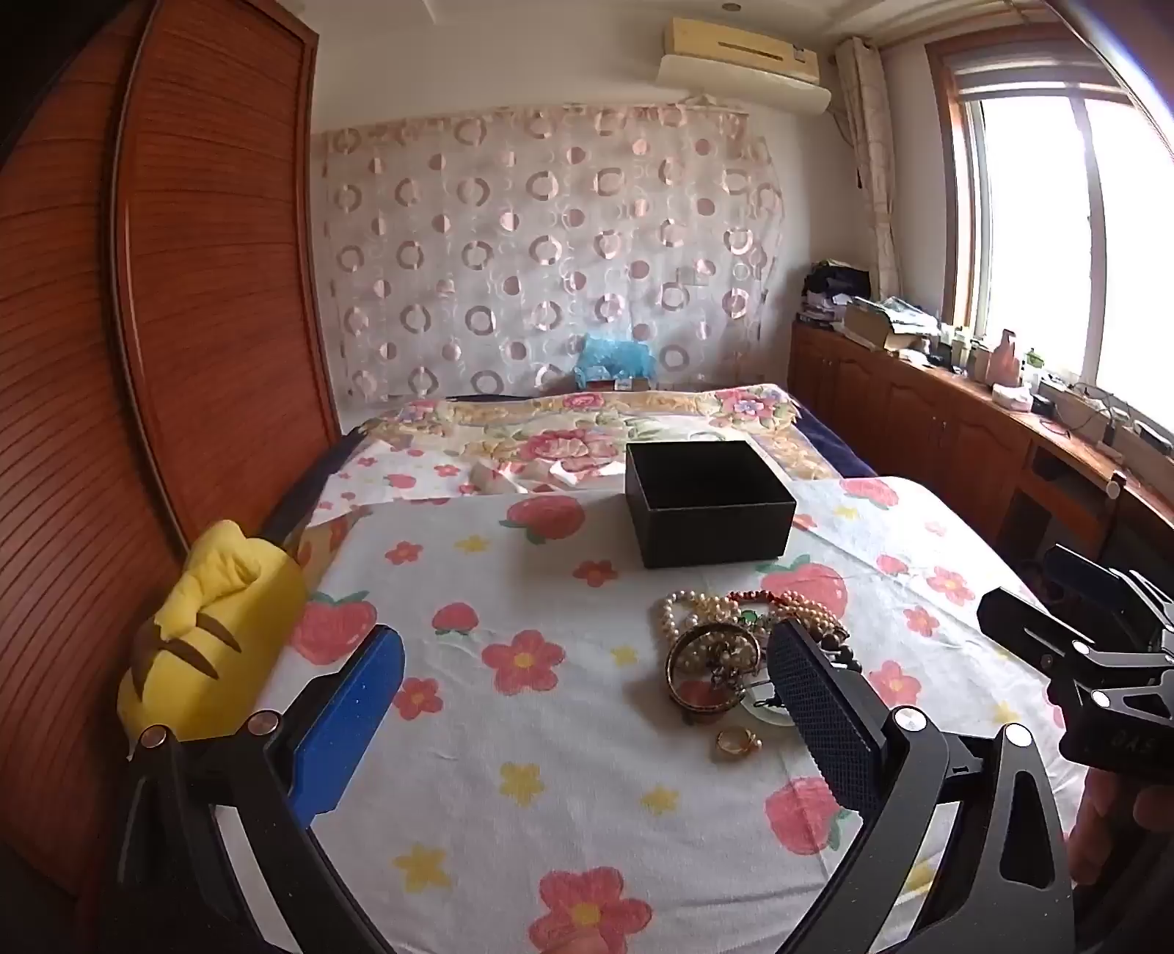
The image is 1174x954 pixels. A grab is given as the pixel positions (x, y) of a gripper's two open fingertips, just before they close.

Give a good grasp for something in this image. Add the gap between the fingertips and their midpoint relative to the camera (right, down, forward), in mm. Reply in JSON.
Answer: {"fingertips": [[673, 633], [762, 713]], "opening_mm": 84, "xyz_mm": [81, 108, 261]}

